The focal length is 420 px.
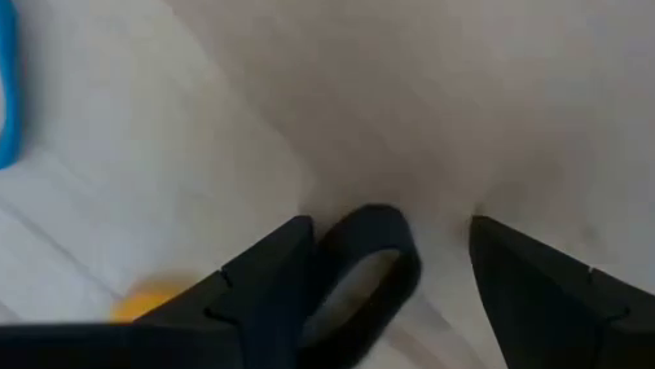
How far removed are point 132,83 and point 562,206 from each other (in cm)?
10.5

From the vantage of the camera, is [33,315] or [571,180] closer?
[571,180]

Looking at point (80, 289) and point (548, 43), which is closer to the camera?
point (548, 43)

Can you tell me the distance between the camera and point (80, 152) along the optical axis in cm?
10.2

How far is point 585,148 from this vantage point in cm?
9.4

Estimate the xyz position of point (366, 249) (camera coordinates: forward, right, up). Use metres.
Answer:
(0.100, 0.010, -0.015)

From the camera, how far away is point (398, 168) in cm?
9.9

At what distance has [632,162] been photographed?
3.74 inches

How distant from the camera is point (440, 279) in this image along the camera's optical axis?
110 mm

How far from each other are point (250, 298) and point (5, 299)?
92 mm

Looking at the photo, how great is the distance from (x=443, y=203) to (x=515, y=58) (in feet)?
0.122

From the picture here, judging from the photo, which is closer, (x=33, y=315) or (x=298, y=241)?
(x=298, y=241)

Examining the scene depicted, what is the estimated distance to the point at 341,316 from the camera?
0.376ft

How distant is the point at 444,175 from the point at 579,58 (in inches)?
1.54

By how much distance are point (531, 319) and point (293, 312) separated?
1.82 inches

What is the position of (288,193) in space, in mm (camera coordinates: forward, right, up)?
(103, -9, -2)

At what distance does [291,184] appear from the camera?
10.2 centimetres

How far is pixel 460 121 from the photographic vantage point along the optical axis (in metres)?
0.094

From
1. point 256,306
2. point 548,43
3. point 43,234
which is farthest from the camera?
point 43,234

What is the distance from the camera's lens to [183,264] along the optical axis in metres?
0.112

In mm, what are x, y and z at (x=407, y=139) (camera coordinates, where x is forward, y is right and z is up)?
(96, 19, 11)

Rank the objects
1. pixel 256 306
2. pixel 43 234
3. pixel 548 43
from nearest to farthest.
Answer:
1. pixel 256 306
2. pixel 548 43
3. pixel 43 234

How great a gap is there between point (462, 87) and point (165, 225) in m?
0.079
